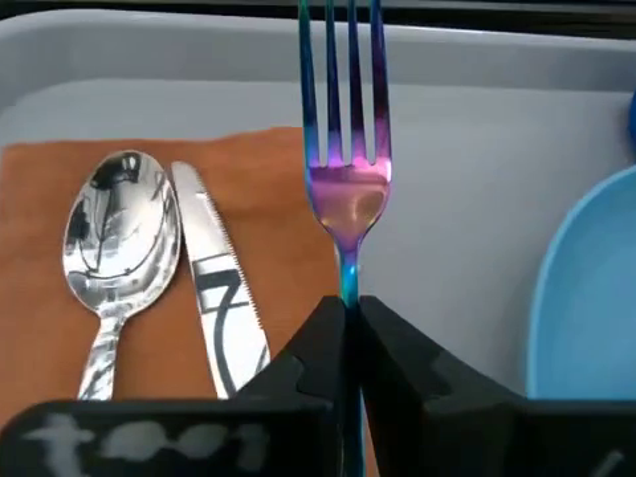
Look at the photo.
quick q: the spot at pixel (176, 276) under 3 inches from the cam?
No

Estimate the camera's range to the spot at pixel (546, 323).
Roughly 6.4 inches

Given the spot at pixel (188, 380) and the spot at pixel (290, 186), return the one farther from the camera.
The spot at pixel (290, 186)

Which is more close to camera, the spot at pixel (135, 81) or the spot at pixel (297, 179)?
The spot at pixel (297, 179)

How far is the spot at pixel (546, 323) away from the spot at pixel (290, 186)?
Roughly 4.4 inches

Can you tell how far the spot at pixel (372, 269) is from the camera?
Roughly 7.0 inches

